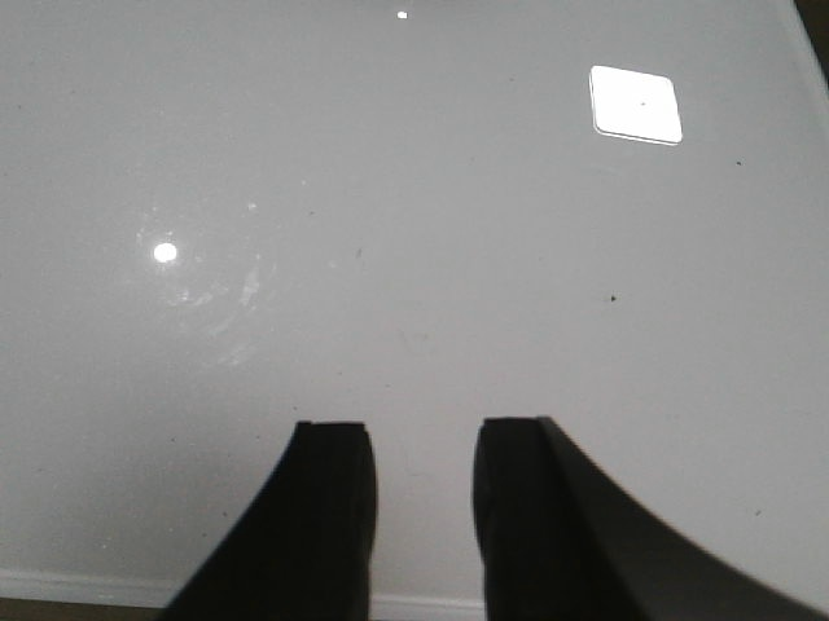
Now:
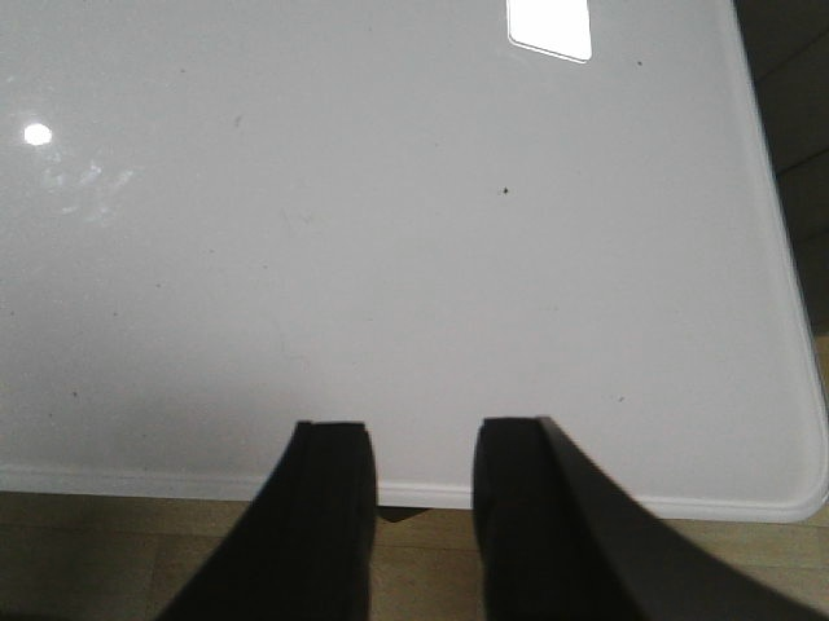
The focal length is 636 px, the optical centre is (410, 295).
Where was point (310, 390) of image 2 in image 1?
[434, 506]
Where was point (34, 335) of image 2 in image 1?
[190, 459]
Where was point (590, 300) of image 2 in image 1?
[712, 406]
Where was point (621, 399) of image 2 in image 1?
[757, 511]
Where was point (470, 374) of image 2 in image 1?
hidden
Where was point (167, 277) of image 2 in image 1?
[301, 399]
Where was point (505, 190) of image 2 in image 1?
[613, 298]
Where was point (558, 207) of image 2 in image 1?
[669, 311]
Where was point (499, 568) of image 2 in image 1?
on the gripper
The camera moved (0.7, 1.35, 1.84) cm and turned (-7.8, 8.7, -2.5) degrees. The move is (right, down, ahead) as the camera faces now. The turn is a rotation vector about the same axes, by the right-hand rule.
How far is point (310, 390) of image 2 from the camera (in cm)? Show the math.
In image 1: (434, 506)
Lens distortion: small
With the camera's turn undone = (434, 506) rotated by (7.8, -8.7, 2.5) degrees = (331, 413)
Disparity in y = 413 - 390 = 23 px
Pixels from centre = 413 - 295 = 118 px
Depth = (focal length × move down - pixels from centre × move ahead) / disparity = (636 × 1.35 - 118 × 1.84) / 23 = (858.6 - 217.12) / 23 = 641.48 / 23 = 27.9 cm
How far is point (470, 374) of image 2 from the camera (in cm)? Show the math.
In image 1: hidden, so can't triangulate
Estimated depth ≈ 31.7 cm
